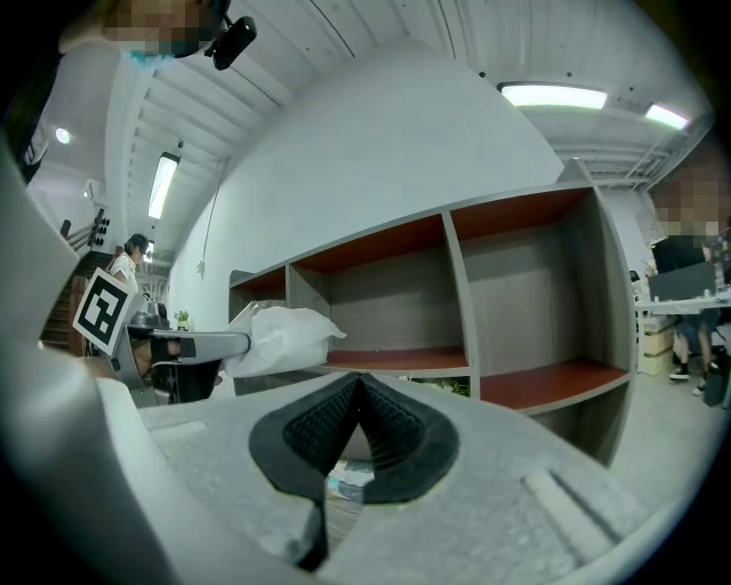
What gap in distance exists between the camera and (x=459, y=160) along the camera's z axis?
30.8 centimetres

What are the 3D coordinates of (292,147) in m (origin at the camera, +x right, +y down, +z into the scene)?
(-0.323, -0.635, 0.598)

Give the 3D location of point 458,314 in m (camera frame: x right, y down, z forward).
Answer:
(0.171, 0.043, 0.296)

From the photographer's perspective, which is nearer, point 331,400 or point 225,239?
point 331,400

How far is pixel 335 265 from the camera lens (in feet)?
1.236

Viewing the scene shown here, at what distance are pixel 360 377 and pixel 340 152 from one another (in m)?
0.626

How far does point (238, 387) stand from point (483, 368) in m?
0.639

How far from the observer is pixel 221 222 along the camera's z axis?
34.17 inches

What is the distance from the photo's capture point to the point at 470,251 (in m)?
0.293

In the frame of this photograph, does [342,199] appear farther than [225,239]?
No

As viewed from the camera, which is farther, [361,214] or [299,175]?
[299,175]

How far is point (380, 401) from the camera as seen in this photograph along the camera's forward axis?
8.1 centimetres

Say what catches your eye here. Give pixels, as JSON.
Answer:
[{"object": "pack", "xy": [286, 337]}, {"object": "shelf", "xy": [457, 298]}]

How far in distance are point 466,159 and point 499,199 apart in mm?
230

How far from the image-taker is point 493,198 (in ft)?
0.568

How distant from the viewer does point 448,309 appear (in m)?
0.306

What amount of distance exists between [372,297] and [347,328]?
0.097 metres

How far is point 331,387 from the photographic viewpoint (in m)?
0.084
